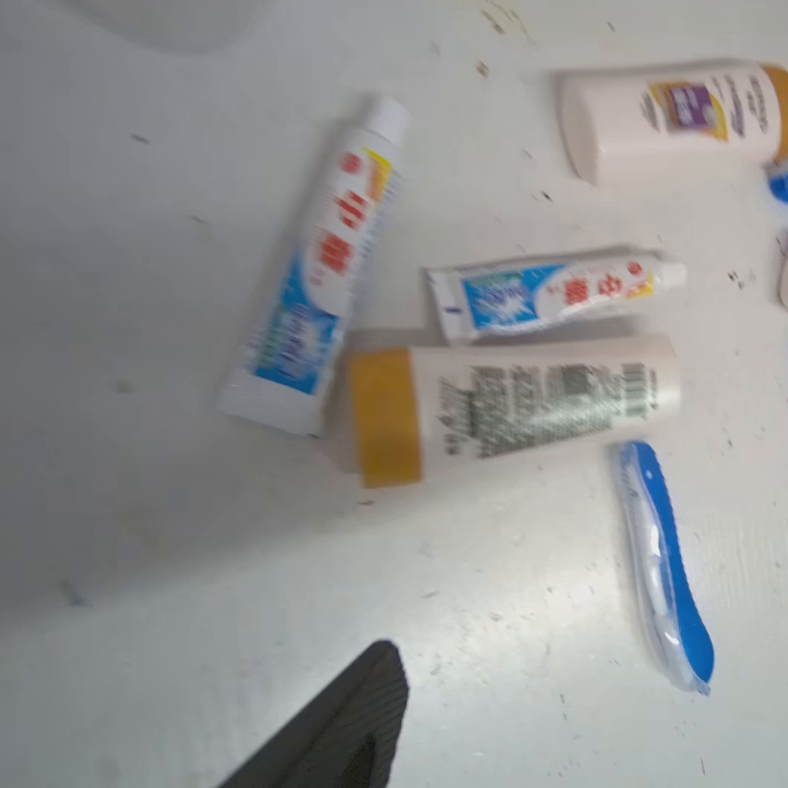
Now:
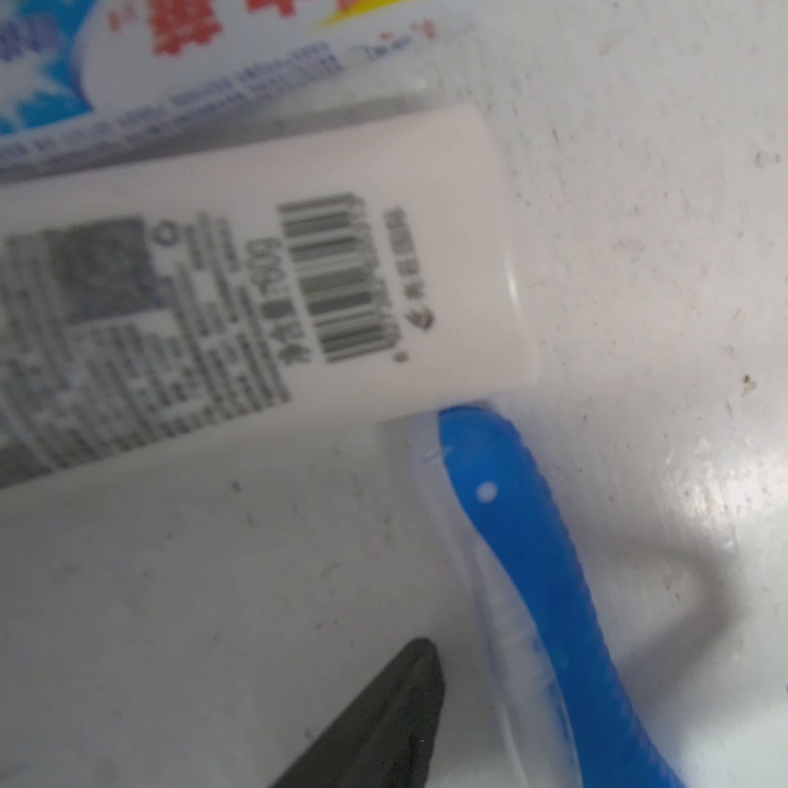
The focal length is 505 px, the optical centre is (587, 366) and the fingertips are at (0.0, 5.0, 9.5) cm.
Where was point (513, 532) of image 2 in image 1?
[656, 493]
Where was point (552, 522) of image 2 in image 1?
[666, 493]
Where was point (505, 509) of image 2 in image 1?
[654, 483]
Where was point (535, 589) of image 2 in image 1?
[662, 517]
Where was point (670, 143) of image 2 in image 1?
[707, 345]
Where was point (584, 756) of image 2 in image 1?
[671, 600]
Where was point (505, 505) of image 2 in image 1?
[653, 482]
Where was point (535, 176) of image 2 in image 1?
[673, 356]
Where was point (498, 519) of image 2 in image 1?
[652, 486]
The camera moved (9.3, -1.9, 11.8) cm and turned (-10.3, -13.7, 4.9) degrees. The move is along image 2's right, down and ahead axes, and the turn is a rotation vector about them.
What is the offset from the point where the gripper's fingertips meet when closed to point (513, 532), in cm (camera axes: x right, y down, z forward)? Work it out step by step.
In image 1: (656, 493)
Lens distortion: small
Without the rotation = (656, 493) rotated by (10.3, 13.7, -4.9) degrees = (789, 393)
Parallax in x = 789 - 513 = 276 px
Pixels from centre = 789 - 587 = 202 px
Depth = (focal length * move right - pixels from centre * move ahead) / parallax = (505 * 9.3 - 202 * 11.8) / 276 = (4696.5 - 2383.6) / 276 = 2312.9 / 276 = 8.4 cm
Right of the camera ≈ -1.3 cm
Down from the camera ≈ 2.6 cm
Offset = (right, down, depth) - fingertips = (-1.3, 2.6, 8.4) - (0.0, 5.0, 9.5) = (-1.3, -2.4, -1.1) cm
Between the fingers? no
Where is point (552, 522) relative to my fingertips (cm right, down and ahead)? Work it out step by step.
In image 1: (666, 493)
Lens distortion: small
Without the rotation = (666, 493) rotated by (10.3, 13.7, -4.9) degrees = (800, 392)
Parallax in x = 800 - 552 = 248 px
Pixels from centre = 800 - 587 = 213 px
Depth = (focal length * move right - pixels from centre * move ahead) / parallax = (505 * 9.3 - 213 * 11.8) / 248 = (4696.5 - 2513.4) / 248 = 2183.1 / 248 = 8.8 cm
Right of the camera = (x - centre x) * depth / focal length = (552 - 587) * 8.8 / 505 = -0.6 cm
Down from the camera = (y - centre y) * depth / focal length = (522 - 366) * 8.8 / 505 = 2.7 cm
Offset = (right, down, depth) - fingertips = (-0.6, 2.7, 8.8) - (0.0, 5.0, 9.5) = (-0.6, -2.3, -0.7) cm
Between the fingers? no
